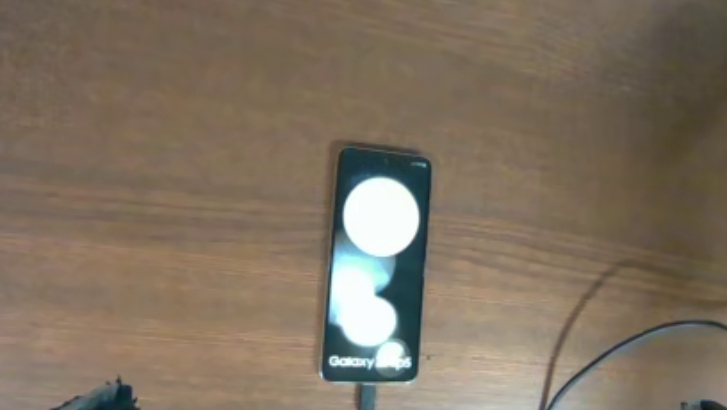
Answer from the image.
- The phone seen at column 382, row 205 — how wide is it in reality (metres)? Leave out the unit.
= 0.068
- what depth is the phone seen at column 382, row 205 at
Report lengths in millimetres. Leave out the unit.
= 419
